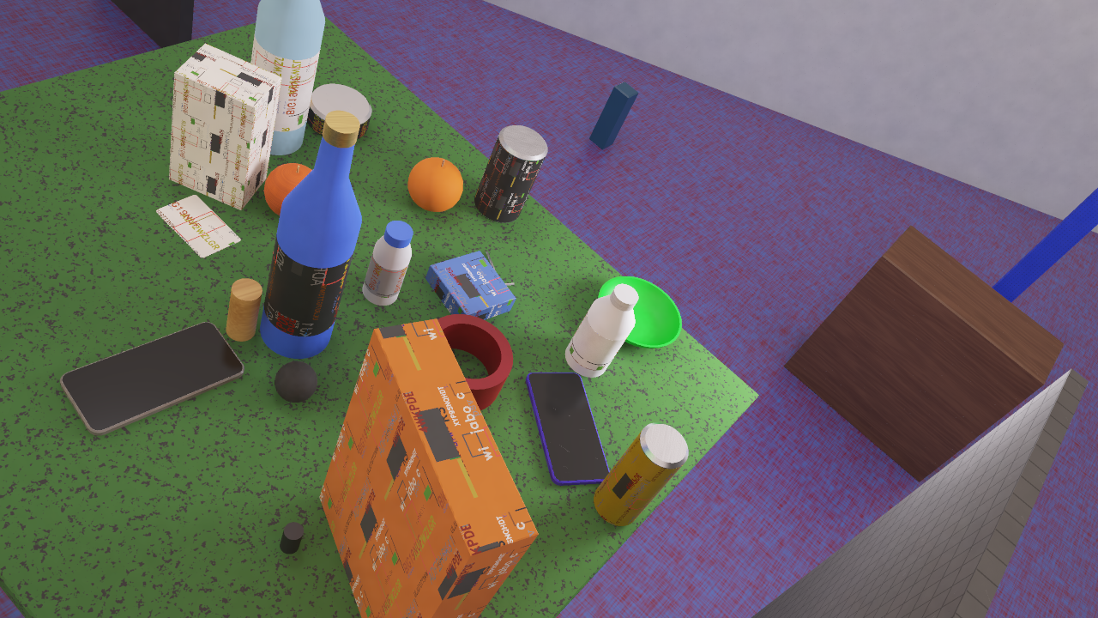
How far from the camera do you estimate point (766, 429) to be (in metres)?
2.476

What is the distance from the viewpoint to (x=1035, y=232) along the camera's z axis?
145.27 inches

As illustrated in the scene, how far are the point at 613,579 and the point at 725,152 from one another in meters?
1.786

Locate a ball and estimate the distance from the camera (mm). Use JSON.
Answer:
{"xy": [296, 381], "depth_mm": 918}

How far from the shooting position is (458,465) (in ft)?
2.116

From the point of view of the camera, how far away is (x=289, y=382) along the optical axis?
91.7cm

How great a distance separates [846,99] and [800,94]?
0.176 metres

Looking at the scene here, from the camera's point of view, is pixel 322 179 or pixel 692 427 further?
pixel 692 427

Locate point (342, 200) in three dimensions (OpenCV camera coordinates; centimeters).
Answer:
(-19.1, -10.0, 84.0)

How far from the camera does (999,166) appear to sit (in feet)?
12.062

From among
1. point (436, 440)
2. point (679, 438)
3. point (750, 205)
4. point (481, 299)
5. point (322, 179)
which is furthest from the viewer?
point (750, 205)

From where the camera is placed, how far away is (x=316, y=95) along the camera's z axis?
3.976 feet

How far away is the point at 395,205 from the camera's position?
3.877 ft

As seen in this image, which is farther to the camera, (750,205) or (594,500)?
(750,205)

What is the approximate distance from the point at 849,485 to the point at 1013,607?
510 millimetres

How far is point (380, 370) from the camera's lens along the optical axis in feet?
2.290

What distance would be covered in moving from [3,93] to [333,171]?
1.773 ft

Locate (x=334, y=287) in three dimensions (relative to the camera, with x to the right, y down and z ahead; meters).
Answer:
(-0.215, -0.021, 0.914)
